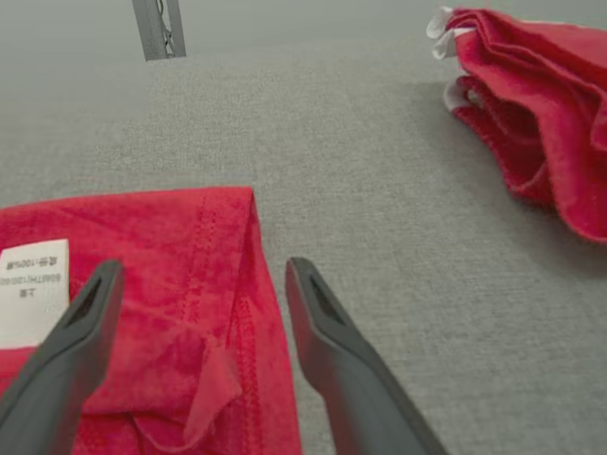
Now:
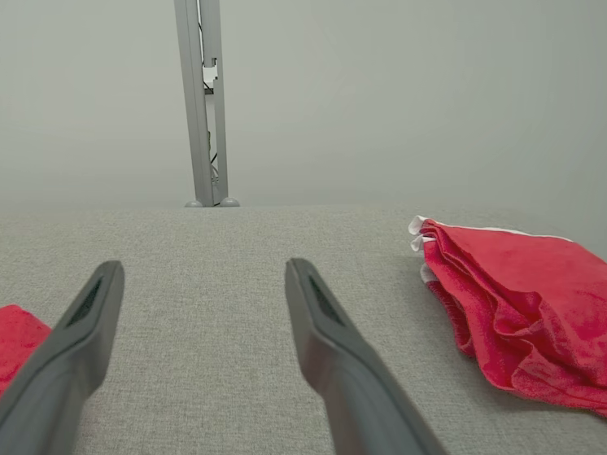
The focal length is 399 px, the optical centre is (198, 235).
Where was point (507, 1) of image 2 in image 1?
out of view
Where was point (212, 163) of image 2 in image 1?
[164, 19]
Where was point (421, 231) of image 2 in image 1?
[449, 25]
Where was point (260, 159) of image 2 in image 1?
[223, 9]
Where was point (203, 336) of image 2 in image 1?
hidden
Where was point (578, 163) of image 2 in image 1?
out of view
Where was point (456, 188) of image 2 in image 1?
hidden
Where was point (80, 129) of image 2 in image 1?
out of view
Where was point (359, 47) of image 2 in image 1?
out of view
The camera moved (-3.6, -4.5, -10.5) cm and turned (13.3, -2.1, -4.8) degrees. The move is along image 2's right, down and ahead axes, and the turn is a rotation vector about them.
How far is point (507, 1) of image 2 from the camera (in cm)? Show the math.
Match in image 1: out of view, so can't triangulate
Depth by eye ≈ 59.3 cm
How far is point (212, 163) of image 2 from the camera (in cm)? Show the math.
Match in image 1: (164, 19)
Lens distortion: small
Without the rotation = (164, 19) rotated by (-13.3, 2.1, 4.8) degrees = (194, 126)
Parallax in y = 126 - 163 = -37 px
Pixels from centre = 126 - 235 = -109 px
Depth = (focal length × move down - pixels from centre × move ahead) / parallax = (399 × (-4.5) - (-109) × (-10.5)) / (-37) = (-1795.5 - 1144.5) / (-37) = -2940 / (-37) = 79.5 cm
